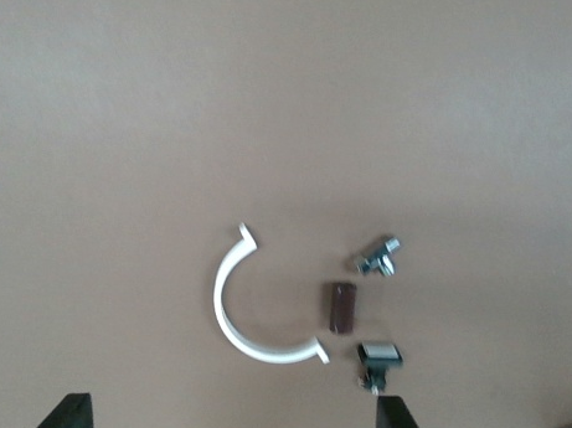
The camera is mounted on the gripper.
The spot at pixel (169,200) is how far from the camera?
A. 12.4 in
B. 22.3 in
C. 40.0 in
B
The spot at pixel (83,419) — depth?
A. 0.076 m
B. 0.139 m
B
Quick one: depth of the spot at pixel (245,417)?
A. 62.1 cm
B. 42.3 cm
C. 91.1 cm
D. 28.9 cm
A
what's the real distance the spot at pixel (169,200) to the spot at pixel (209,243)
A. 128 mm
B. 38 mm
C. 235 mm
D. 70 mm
D
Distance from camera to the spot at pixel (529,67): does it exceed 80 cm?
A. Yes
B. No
B
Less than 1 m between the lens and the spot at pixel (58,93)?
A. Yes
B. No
A
